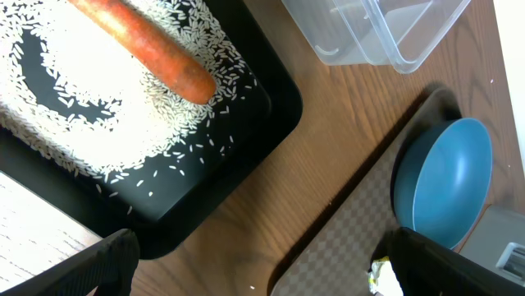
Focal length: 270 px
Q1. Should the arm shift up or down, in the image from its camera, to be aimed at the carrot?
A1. up

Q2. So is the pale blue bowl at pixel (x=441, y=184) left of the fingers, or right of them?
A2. right

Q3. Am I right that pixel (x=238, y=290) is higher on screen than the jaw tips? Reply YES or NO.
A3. NO

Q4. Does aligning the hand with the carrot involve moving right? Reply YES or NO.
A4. NO

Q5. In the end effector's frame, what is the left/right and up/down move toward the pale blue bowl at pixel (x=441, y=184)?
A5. right: 29 cm, then down: 17 cm

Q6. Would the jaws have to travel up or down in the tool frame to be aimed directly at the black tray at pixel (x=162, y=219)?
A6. down

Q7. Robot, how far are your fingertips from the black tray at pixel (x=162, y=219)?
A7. about 16 cm

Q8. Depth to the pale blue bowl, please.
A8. about 43 cm

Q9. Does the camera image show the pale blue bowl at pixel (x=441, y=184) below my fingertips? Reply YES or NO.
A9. NO

